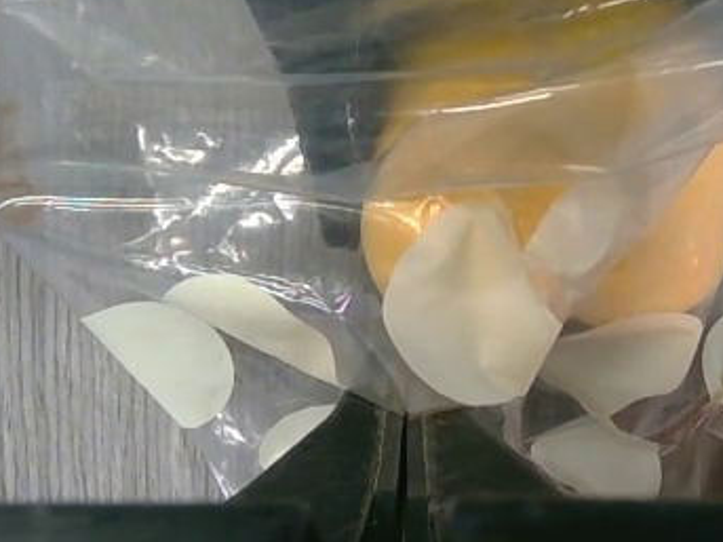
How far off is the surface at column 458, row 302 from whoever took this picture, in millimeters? 108 mm
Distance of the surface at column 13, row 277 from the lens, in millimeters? 174 mm
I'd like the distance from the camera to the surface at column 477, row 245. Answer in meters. 0.106 m
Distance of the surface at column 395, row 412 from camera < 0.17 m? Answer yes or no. yes
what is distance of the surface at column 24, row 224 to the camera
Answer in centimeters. 16.8 cm
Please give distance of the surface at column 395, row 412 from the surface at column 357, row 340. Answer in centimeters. 1.2 cm
